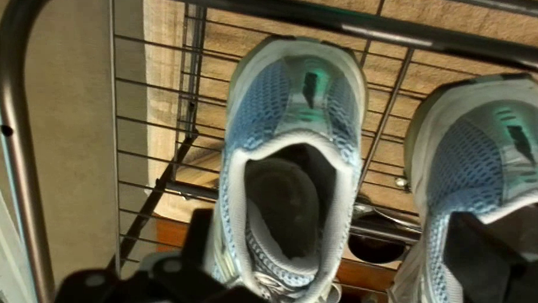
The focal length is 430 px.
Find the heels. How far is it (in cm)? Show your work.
Position in the image: (308, 83)
Opposite edges: (222, 168), (356, 187)
Size in the image = √((356 − 222)² + (187 − 168)²) = 135 px
Physical size ≈ 6.8 cm
Depth = focal length × physical size / size in the image = 430 × 6.8 / 135 = 21.7 cm
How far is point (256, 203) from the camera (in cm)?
26.2
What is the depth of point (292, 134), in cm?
18.8
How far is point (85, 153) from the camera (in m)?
1.726
